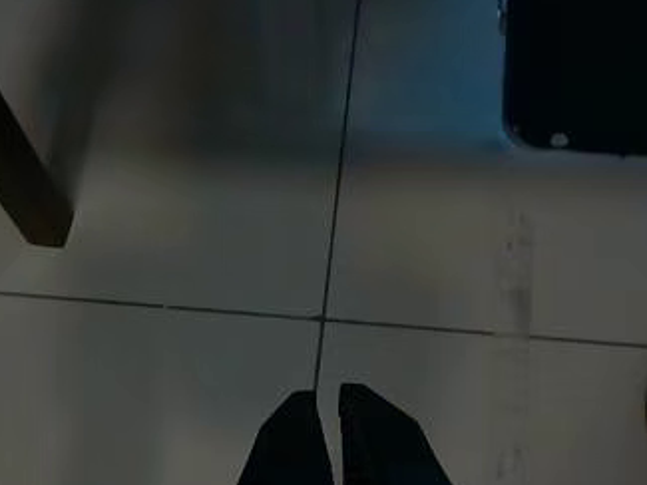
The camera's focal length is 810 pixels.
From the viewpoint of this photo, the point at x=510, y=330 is 74.3 cm away.
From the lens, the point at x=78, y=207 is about 83.9 cm away.
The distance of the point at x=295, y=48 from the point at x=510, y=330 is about 39.5 cm.
